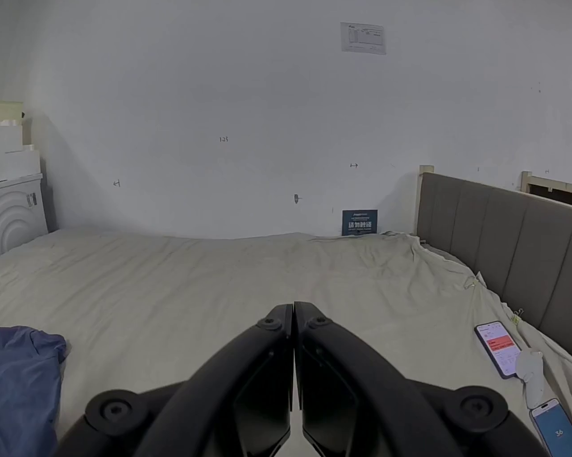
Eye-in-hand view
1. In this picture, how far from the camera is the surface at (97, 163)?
1159 millimeters
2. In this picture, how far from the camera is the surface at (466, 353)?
401 millimeters
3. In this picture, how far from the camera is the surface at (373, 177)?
1142 millimeters
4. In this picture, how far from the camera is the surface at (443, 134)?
1058 millimeters
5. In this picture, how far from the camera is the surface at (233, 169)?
1151 millimeters
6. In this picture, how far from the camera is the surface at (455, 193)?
759 millimeters
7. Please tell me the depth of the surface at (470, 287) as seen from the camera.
592 millimeters
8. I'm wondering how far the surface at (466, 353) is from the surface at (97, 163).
1743 millimeters
